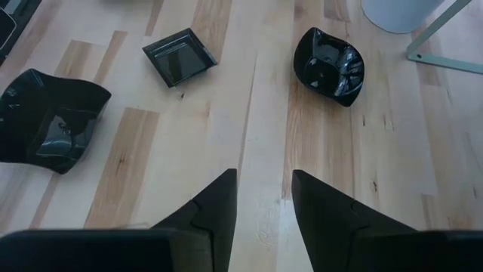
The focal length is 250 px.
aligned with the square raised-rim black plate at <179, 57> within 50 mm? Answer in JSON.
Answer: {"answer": false}
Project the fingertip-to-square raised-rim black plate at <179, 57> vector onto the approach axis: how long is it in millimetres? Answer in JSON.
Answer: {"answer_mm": 205}
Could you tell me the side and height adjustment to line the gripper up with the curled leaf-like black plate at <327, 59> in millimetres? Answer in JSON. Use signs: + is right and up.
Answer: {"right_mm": 93, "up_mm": 42}
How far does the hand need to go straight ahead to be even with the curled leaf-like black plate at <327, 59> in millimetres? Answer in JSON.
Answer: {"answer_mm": 215}
